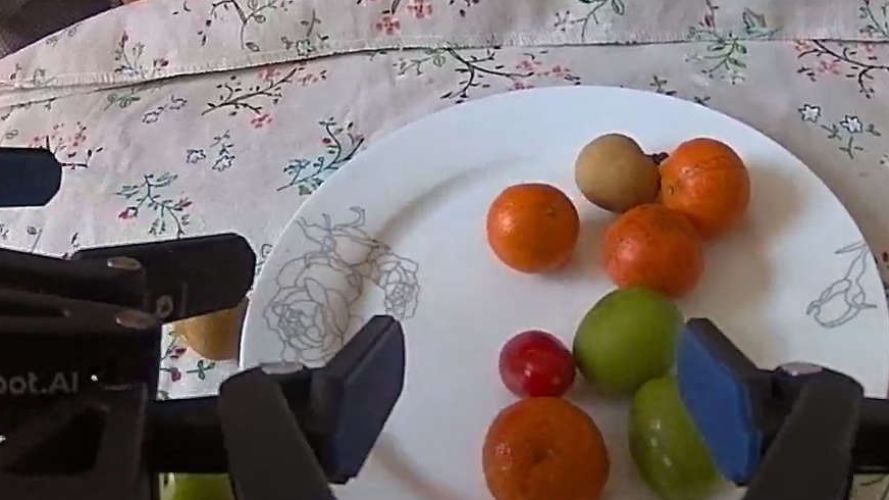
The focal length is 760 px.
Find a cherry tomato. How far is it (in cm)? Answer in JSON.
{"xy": [533, 363], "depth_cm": 20.5}
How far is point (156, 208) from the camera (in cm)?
29.8
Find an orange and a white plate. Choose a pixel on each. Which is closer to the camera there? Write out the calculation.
Orange: at (544, 447), depth ~ 18.0 cm
White plate: at (391, 235), depth ~ 26.9 cm
Comparison: 18.0 < 26.9
Closer to the camera: orange
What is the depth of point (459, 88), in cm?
33.5
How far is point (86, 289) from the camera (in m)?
0.126
